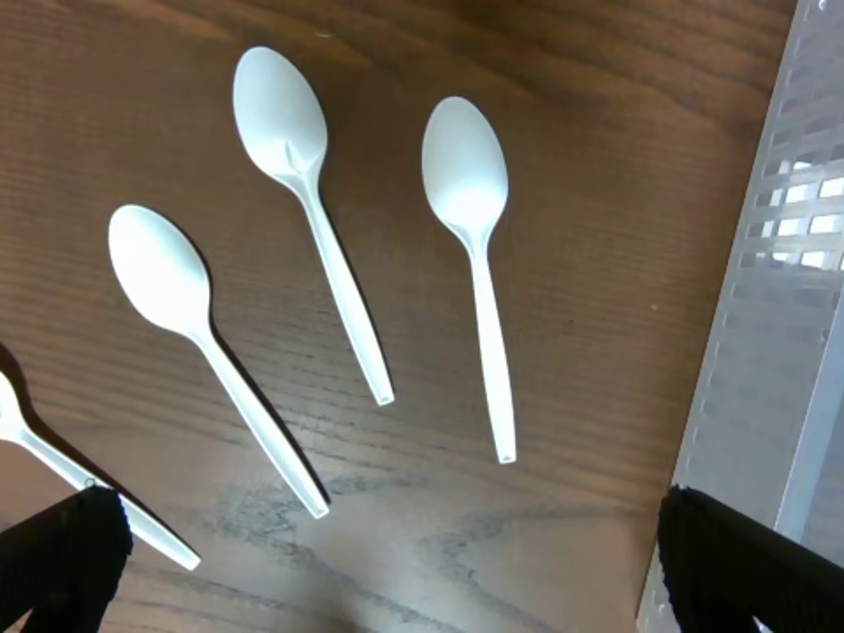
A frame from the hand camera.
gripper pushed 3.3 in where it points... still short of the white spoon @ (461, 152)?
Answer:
Yes
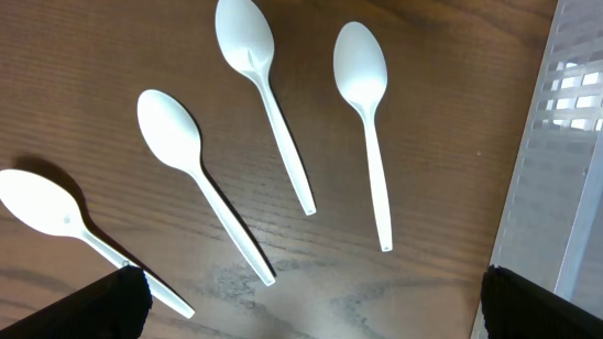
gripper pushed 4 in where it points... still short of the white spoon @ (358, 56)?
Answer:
Yes
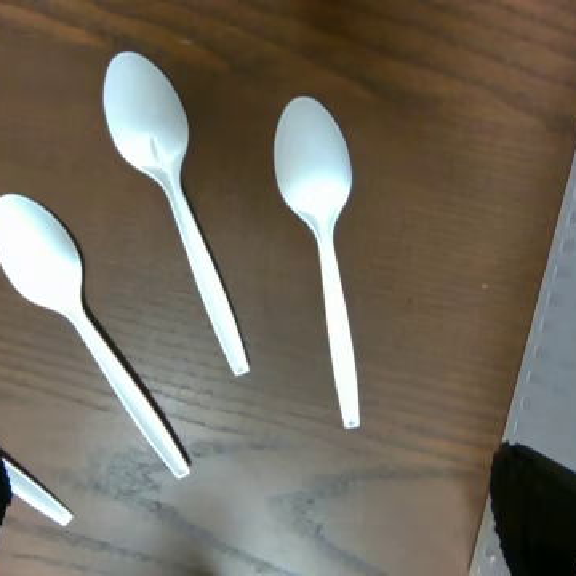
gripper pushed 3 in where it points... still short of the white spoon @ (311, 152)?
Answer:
Yes
